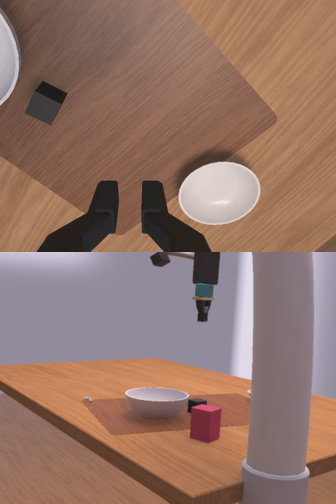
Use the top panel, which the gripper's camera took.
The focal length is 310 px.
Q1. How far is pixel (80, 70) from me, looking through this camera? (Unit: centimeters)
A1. roughly 32.4 centimeters

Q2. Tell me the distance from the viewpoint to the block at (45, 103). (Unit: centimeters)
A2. roughly 30.8 centimeters

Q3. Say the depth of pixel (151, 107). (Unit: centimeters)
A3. roughly 35.0 centimeters

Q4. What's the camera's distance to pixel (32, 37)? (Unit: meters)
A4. roughly 0.304 meters

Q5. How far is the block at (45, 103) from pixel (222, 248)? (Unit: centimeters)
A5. roughly 33.1 centimeters

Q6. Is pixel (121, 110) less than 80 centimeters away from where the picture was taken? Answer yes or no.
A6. yes

